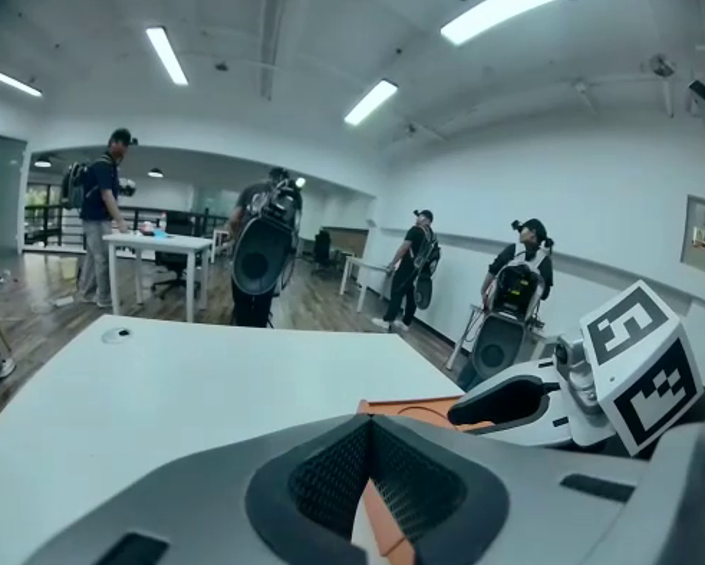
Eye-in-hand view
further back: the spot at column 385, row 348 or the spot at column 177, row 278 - the spot at column 177, row 278
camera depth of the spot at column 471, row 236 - 2.52 meters
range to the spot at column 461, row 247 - 2.69 meters
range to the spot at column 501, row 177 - 2.17 meters
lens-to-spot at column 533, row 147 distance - 1.79 meters
